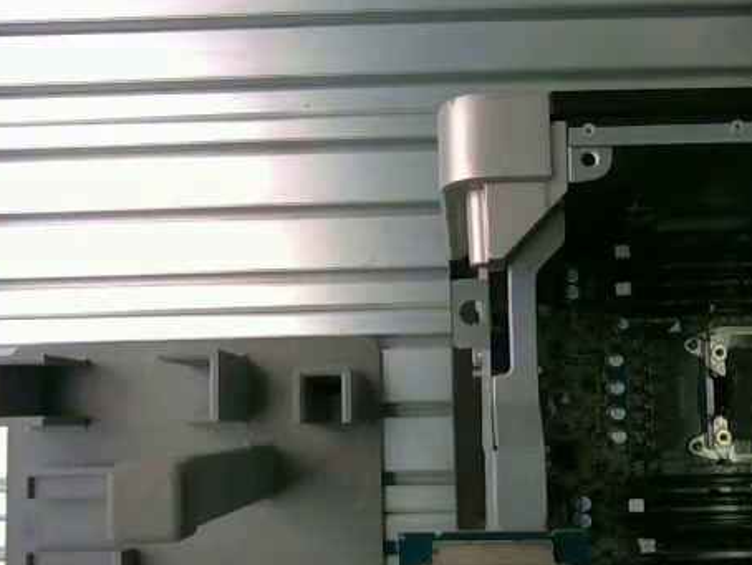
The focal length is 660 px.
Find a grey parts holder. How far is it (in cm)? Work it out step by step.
Location: (262, 531)
Edge pixels: (7, 529), (381, 518)
Size in the image = sqrt((381 - 7)^2 + (529 - 518)^2) = 374 px
True size ≈ 21.7 cm
Depth = focal length * true size / size in the image = 660 * 21.7 / 374 = 38.3 cm
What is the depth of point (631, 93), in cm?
21.8
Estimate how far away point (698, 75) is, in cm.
39.3
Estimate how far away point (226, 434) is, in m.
0.378
